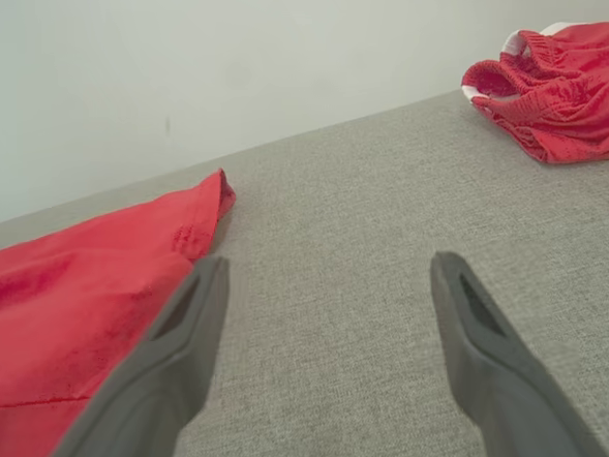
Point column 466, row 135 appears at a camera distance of 34.6 cm.
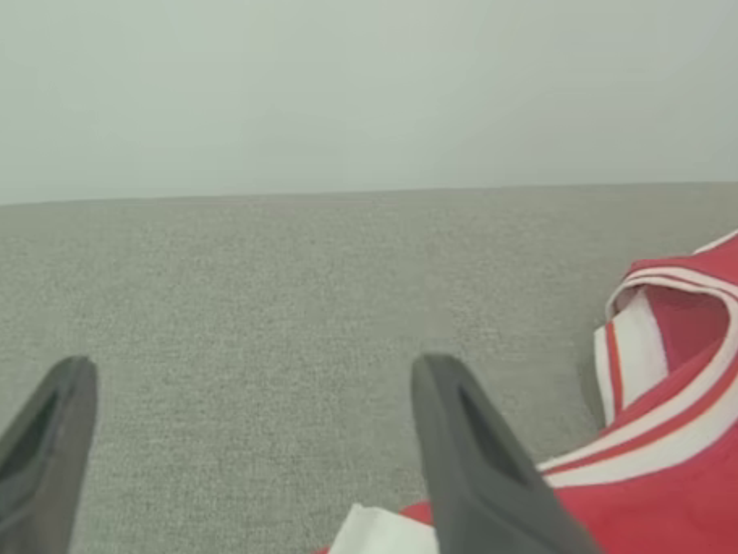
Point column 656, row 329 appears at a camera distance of 29.3 cm.
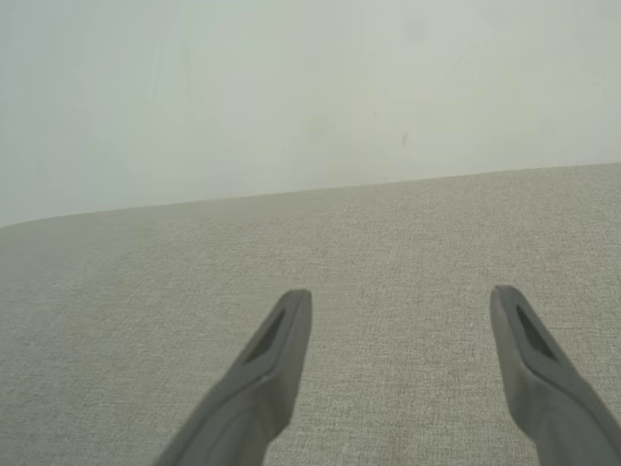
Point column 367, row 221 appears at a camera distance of 37.2 cm.
